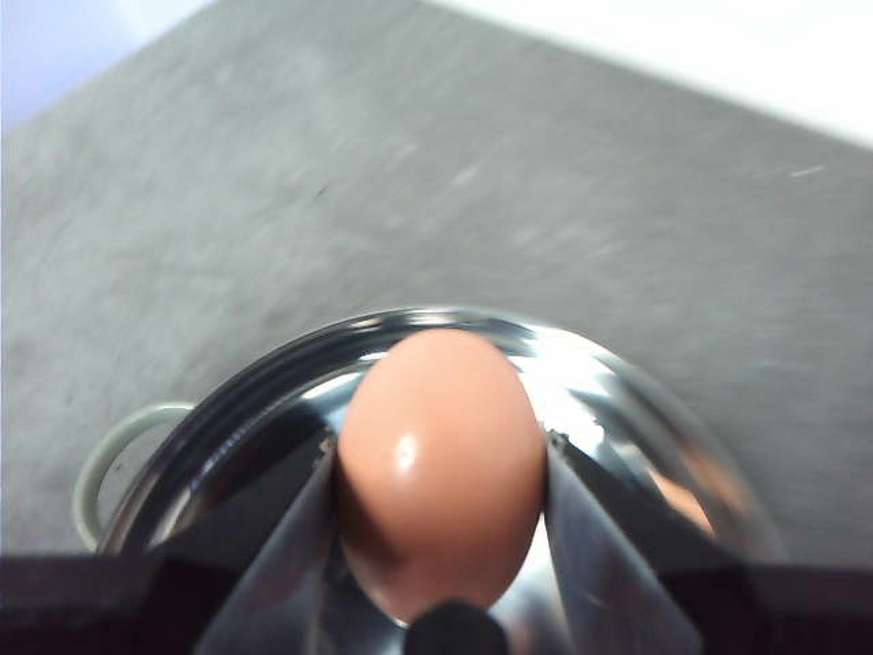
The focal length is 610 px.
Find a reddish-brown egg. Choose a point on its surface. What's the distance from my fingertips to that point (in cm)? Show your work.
Where the fingertips would meet: pixel (446, 444), depth ≈ 13.4 cm
Reddish-brown egg: pixel (439, 457), depth ≈ 10.6 cm
Ahead = object depth − fingertip depth = 10.6 − 13.4 = -2.8 cm
Right of the fingertips ≈ -0.1 cm
Down from the fingertips ≈ -0.3 cm
Distance = √(ahead² + right² + down²) = √((-2.8)² + (-0.1)² + (-0.3)²) = 2.8 cm
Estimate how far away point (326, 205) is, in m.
0.49
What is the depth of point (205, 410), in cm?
25.6
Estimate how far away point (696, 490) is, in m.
0.22
